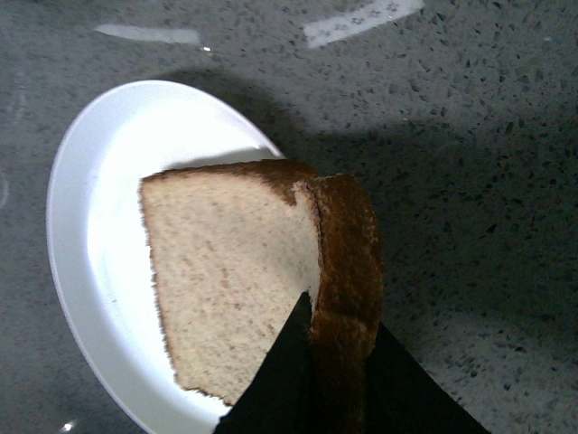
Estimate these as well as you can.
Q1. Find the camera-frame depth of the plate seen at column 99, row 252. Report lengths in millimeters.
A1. 220 millimeters, roughly.

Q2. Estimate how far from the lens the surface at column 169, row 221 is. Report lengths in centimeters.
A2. 16.3 centimeters from the camera.

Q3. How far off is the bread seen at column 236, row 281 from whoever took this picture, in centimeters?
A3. The bread seen at column 236, row 281 sits about 14.5 centimeters away.

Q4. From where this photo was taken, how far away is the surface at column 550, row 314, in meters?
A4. That's 0.114 meters.

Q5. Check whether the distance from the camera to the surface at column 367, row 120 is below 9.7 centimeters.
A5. No

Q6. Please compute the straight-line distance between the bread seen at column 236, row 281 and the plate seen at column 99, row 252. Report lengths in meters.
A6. I'd say 0.121 meters.

